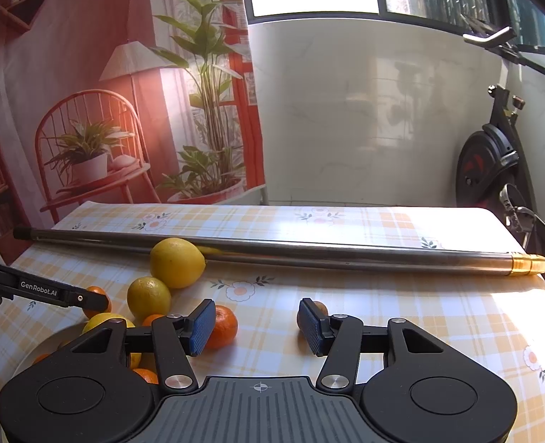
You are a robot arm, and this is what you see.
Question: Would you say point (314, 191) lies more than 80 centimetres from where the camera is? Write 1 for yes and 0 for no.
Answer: 1

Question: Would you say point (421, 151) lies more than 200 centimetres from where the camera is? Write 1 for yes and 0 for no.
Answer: 0

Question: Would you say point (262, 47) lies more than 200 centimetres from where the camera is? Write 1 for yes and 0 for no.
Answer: 0

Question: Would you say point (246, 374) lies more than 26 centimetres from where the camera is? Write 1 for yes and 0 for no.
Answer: 0

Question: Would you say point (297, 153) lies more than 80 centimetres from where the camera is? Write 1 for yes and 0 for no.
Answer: 1

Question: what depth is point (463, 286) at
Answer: The camera is 0.23 metres from point (463, 286).

